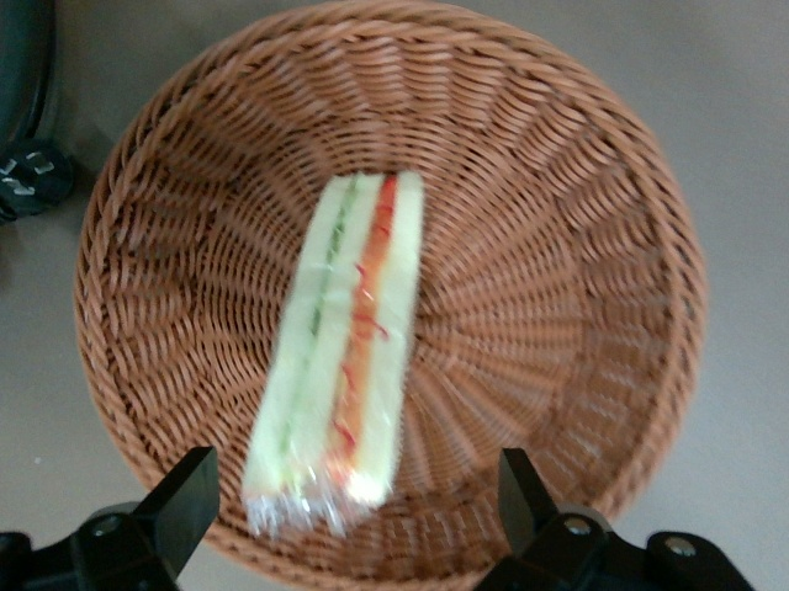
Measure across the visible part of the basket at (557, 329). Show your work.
True size ≈ 28.9 cm
Edges: (75, 294), (704, 294)
Size in the image = 704 - 75 = 629 px
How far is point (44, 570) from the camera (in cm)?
9.9
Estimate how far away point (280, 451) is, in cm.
16.1
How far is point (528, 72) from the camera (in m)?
0.197
